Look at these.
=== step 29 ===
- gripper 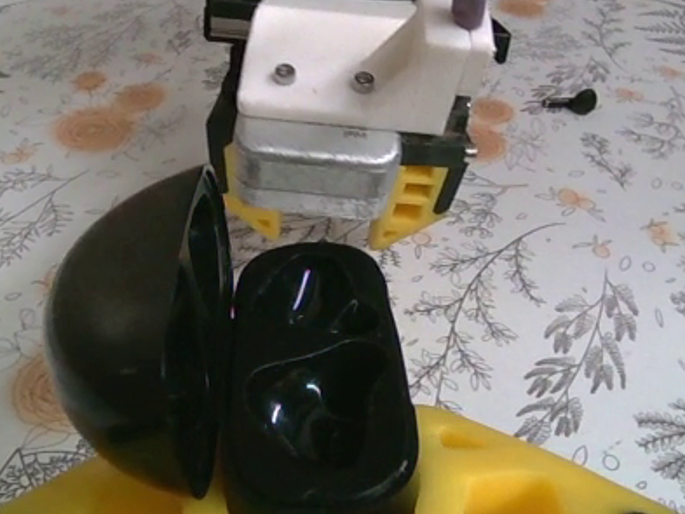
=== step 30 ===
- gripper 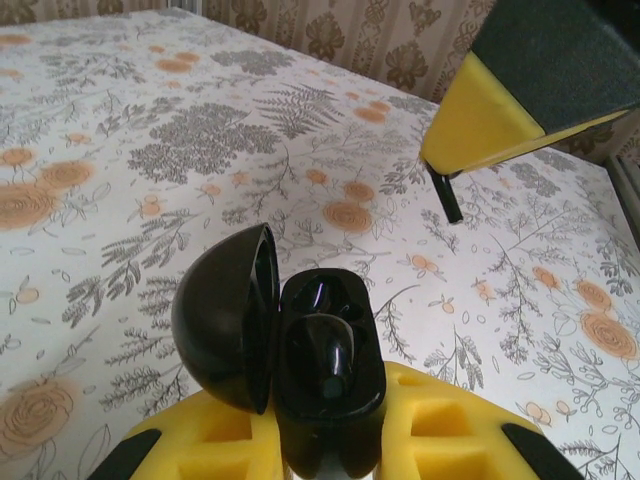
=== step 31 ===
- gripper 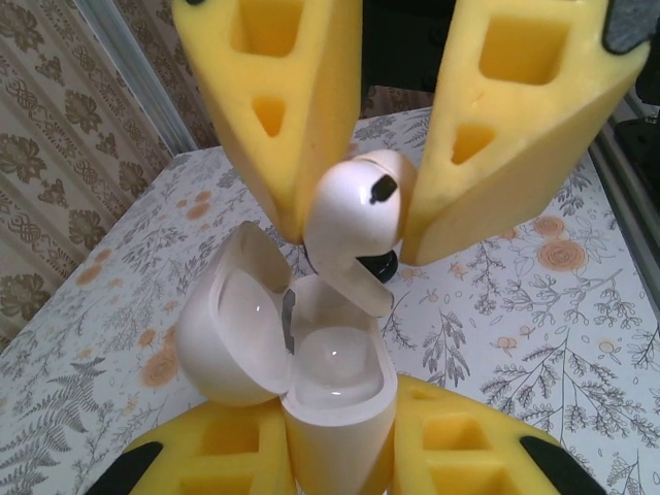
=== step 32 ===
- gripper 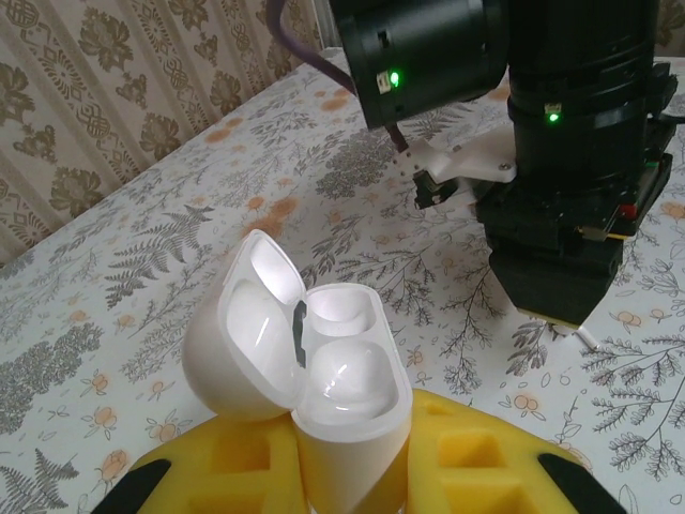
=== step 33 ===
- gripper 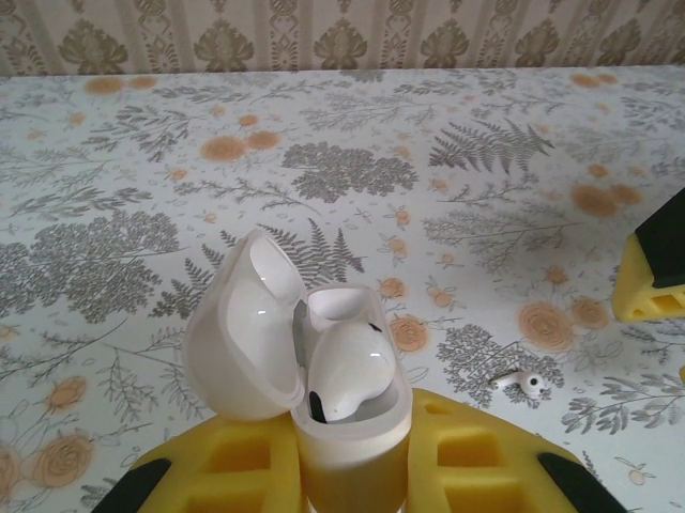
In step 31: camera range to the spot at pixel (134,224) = 658 millimeters
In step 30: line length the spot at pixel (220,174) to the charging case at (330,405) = 273 millimeters
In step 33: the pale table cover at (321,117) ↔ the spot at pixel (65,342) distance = 322 millimeters
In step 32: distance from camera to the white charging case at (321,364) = 78 millimeters
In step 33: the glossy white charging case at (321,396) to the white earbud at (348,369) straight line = 6 millimeters
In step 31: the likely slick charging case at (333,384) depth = 72 millimeters
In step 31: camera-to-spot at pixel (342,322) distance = 87 millimeters
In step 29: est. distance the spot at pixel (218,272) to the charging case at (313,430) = 25 millimeters
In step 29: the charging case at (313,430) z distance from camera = 75 millimeters
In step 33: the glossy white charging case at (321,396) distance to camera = 67 millimeters
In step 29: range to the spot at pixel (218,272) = 89 millimeters
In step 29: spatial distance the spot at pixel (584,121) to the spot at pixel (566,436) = 238 millimeters
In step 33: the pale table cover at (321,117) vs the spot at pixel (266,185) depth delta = 78 millimeters
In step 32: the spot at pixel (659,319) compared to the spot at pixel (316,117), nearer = the spot at pixel (659,319)
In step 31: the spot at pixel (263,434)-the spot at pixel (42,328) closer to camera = the spot at pixel (263,434)
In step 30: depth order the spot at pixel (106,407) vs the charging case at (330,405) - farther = the spot at pixel (106,407)
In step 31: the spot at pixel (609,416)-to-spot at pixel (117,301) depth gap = 259 millimeters
